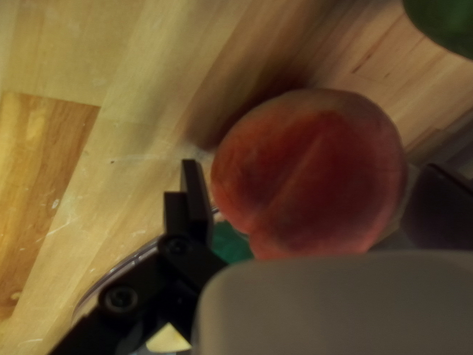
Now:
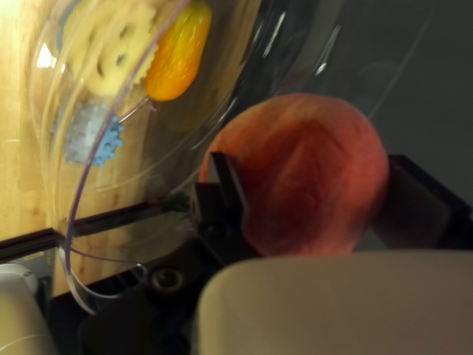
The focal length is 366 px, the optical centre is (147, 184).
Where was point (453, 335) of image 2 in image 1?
on the gripper
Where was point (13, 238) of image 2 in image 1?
out of view
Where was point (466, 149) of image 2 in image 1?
out of view
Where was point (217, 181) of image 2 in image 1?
on the gripper
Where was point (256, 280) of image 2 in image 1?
on the gripper
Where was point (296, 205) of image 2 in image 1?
moved
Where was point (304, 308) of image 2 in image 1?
on the gripper
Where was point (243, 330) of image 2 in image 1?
on the gripper
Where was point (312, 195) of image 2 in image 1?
moved
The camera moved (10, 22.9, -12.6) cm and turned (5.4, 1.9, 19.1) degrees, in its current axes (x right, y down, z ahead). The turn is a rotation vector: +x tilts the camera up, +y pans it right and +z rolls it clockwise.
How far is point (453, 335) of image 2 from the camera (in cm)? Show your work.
Same point in image 1: it moves with the camera, so can't triangulate
Estimated depth ≈ 6.2 cm
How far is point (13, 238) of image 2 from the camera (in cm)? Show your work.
Same point in image 1: out of view, so can't triangulate
Estimated depth ≈ 49.0 cm
